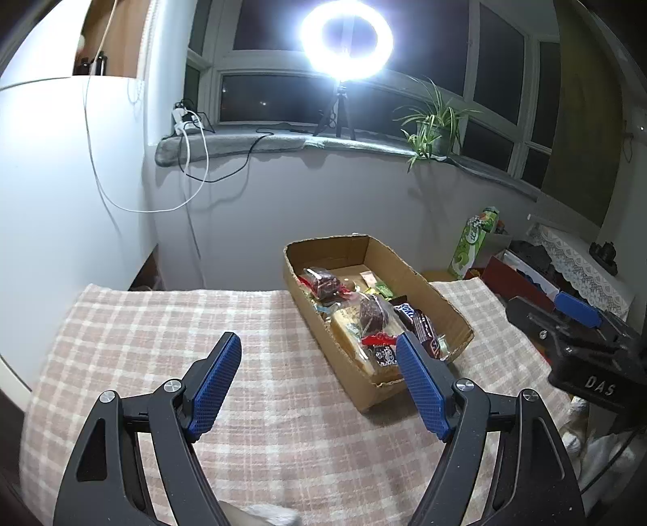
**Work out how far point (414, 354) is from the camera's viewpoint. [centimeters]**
8.9

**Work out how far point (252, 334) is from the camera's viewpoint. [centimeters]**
30.2

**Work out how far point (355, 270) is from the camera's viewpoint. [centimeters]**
43.8

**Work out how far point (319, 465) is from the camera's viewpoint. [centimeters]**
17.7

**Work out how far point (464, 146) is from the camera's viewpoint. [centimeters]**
139.1

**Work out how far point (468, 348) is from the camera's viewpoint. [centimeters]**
31.0

